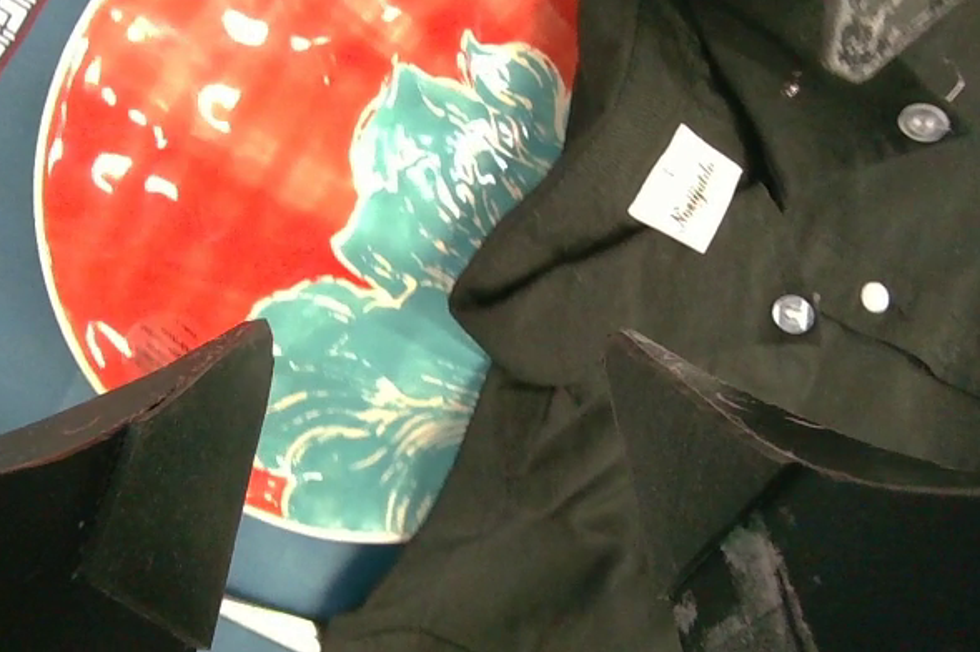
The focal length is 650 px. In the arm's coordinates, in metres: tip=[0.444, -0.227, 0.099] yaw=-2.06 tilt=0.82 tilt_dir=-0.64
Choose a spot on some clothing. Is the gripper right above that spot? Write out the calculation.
Clothing: pixel (526, 561)
Going straight down, the gripper lands at: (410, 304)
Error right in the picture ≈ 0.039 m
Error up in the picture ≈ -0.089 m
Picture right, in the arm's axes = (cos(yaw), sin(yaw)) = (cos(-2.06), sin(-2.06)) = (-0.470, -0.883)
Picture up, in the arm's axes = (-sin(yaw), cos(yaw)) = (0.883, -0.470)
Move = error right * picture right + error up * picture up = 0.039 * (-0.470, -0.883) + (-0.089) * (0.883, -0.470) = (-0.097, 0.007) m
New position = tip + move = (0.444, -0.227) + (-0.097, 0.007) = (0.347, -0.220) m
Distance to move = sqrt((-0.097)^2 + 0.007^2) = 0.097 m
Lined up (within 0.02 m)? 0.097 >= 0.02, so no
